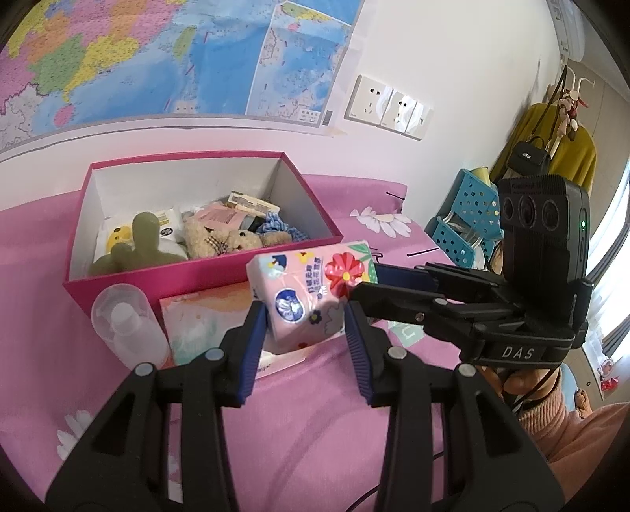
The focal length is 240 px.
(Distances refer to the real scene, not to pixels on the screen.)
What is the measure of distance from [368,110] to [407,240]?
0.901ft

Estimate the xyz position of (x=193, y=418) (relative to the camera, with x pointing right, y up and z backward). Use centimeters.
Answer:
(-3.0, -4.6, -4.7)

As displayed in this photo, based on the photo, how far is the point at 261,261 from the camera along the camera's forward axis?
119mm

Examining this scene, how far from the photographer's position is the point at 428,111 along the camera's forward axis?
1.459 ft

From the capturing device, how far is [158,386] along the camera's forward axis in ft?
0.20

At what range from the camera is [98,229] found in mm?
232

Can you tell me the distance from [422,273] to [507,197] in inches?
3.66

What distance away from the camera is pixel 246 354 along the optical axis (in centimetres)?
7.9

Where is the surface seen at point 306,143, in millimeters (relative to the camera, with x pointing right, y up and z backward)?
(1, 180, -393)

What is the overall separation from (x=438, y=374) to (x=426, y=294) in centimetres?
5.3

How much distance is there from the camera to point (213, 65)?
0.756ft

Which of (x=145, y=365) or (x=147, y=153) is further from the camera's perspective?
(x=147, y=153)

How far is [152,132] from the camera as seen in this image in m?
0.26

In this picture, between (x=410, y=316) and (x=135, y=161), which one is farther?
(x=135, y=161)

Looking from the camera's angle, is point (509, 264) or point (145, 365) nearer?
point (145, 365)

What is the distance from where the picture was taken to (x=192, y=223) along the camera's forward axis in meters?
0.22

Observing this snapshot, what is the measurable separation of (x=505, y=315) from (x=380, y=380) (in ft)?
0.29

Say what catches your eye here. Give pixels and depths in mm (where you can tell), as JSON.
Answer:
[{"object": "orange tissue box", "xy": [205, 315], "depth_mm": 187}, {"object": "open pink box", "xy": [205, 271], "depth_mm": 194}, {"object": "clear bottle", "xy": [126, 322]}, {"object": "pink flowered tissue pack", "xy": [310, 291], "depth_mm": 121}, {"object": "pink bedcover", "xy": [315, 425], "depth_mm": 189}]
